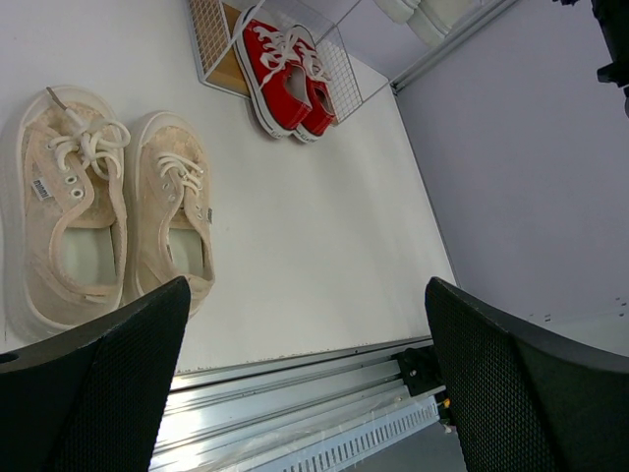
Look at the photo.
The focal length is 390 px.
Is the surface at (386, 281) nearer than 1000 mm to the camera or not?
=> Yes.
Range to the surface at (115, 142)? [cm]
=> 35.1 cm.
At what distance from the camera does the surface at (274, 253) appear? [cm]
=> 53.6 cm.
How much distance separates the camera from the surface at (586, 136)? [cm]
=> 81.2 cm.
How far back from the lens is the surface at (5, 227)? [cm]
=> 32.7 cm.
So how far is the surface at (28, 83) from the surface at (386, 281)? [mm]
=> 573 mm.
